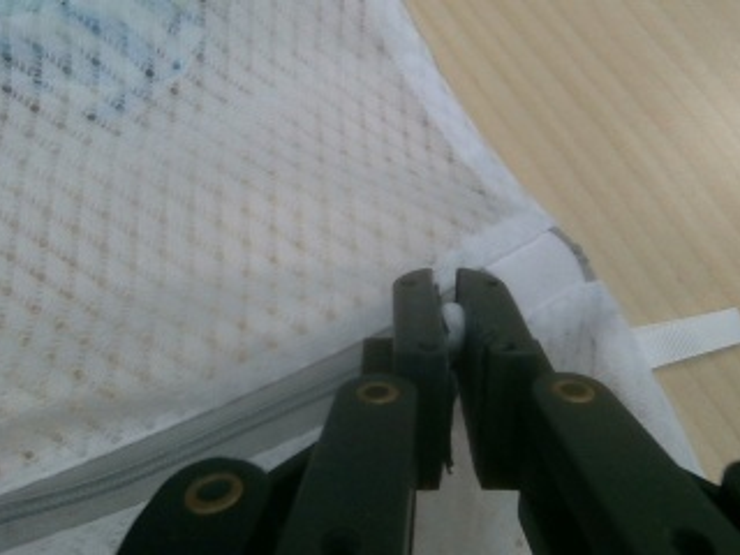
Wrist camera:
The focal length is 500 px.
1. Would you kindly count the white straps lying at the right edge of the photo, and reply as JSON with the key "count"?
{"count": 1}
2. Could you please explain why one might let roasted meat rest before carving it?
Resting lets the juices settle back through the meat, so less runs out when it is carved.
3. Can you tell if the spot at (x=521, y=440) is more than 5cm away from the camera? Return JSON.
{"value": true}
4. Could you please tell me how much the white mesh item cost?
I'm afraid the photo doesn't show what the mesh item cost.
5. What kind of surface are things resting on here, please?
They appear to be resting on a light, wood-grained surface.
